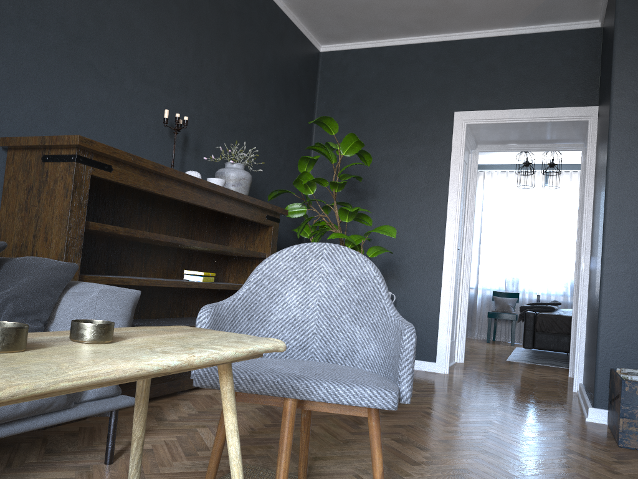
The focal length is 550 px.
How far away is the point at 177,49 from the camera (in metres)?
3.45

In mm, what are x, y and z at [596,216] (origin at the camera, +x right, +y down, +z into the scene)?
(1974, -229, 3928)

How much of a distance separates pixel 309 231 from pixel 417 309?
1.24 meters

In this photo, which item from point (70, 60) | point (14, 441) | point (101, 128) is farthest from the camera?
point (101, 128)

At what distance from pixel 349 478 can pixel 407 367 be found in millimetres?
632

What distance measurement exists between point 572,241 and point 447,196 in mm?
4658

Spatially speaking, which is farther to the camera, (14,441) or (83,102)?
(83,102)

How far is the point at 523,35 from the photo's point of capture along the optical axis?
15.5 feet

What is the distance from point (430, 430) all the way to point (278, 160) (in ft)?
9.16

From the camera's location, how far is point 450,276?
4.75 meters

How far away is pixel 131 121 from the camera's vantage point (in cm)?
311

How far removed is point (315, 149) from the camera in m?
4.20

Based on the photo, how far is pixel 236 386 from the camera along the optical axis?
151 centimetres

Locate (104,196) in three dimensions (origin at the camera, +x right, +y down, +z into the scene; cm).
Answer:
(-113, -27, 290)

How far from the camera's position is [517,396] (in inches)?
152

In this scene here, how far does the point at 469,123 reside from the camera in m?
4.83

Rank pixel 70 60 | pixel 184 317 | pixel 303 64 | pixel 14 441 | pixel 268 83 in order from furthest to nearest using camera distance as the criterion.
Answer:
1. pixel 303 64
2. pixel 268 83
3. pixel 184 317
4. pixel 70 60
5. pixel 14 441

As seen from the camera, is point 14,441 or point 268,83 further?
point 268,83

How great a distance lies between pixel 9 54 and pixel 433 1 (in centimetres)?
325

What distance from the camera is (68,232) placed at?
223 cm

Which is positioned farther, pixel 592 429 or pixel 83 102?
pixel 592 429

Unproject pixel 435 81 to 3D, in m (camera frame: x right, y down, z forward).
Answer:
(1.06, -1.51, 5.00)

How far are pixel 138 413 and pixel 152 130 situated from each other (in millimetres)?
2498
